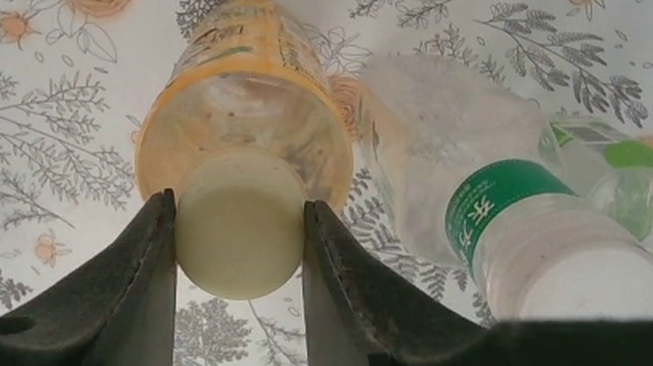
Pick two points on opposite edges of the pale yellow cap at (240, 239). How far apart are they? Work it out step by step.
Real size ≈ 3.5 cm
Edge pixels: (240, 151), (240, 299)
Size in the image = 299 − 151 = 148 px
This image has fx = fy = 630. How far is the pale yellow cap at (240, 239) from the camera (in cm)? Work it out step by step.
Depth = focal length × real size / size in the image = 630 × 3.5 / 148 = 14.9 cm
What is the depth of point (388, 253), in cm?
37.4
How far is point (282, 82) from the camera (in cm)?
17.4
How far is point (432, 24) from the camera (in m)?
0.335
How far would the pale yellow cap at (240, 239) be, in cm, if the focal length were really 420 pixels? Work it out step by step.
Depth = focal length × real size / size in the image = 420 × 3.5 / 148 = 9.9 cm
